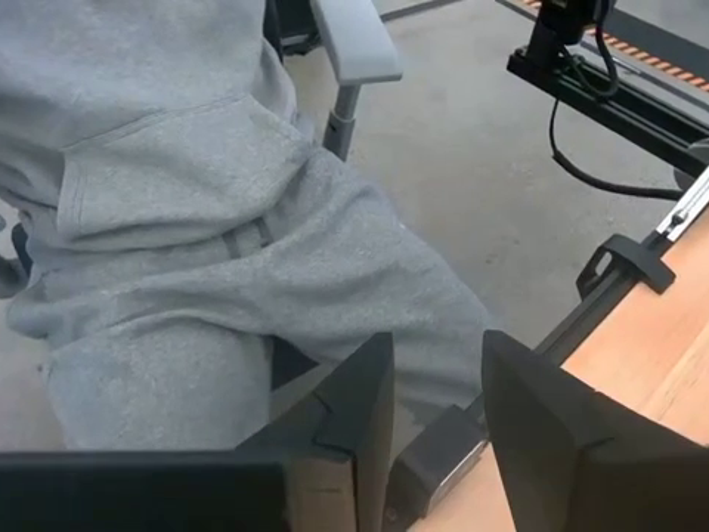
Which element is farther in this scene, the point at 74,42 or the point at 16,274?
the point at 16,274

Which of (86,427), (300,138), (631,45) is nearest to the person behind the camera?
(86,427)

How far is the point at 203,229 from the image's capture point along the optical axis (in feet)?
1.78

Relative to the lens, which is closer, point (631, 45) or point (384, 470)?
point (384, 470)

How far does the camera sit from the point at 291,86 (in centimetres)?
66.1

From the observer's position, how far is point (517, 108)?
6.820ft

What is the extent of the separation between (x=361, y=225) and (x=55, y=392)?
385 millimetres

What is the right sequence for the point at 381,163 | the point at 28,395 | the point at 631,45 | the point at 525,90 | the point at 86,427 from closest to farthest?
the point at 86,427 → the point at 28,395 → the point at 381,163 → the point at 525,90 → the point at 631,45

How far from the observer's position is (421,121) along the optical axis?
1.97 metres

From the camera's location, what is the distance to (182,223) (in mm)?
536

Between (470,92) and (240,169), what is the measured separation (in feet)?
6.06

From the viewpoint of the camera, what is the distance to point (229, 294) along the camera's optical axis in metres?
0.54

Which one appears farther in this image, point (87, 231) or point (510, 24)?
point (510, 24)

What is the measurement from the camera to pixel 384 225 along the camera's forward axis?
63.9 centimetres

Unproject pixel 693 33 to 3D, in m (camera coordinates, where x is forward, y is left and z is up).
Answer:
(2.624, -1.988, 1.367)

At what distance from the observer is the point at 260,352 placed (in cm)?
58.5

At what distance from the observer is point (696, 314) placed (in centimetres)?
35.7

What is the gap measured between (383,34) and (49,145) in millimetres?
460

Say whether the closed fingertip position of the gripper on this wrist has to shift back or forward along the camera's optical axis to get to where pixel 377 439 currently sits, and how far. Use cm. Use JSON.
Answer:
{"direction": "back", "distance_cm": 3.7}

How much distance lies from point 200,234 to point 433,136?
1.53 m

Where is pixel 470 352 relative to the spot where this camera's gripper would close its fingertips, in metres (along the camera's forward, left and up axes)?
(0.472, -0.124, -0.087)

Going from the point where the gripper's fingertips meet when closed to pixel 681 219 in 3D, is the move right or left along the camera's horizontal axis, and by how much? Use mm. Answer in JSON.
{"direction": "right", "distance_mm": 274}

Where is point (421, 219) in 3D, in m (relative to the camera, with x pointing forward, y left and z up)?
(1.603, -0.230, 0.157)

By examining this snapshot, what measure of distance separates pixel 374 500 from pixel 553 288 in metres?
1.50

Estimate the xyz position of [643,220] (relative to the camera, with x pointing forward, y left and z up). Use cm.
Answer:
(164.2, -104.8, 16.4)

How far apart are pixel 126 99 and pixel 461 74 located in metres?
2.03

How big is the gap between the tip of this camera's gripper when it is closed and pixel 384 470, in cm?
3.1
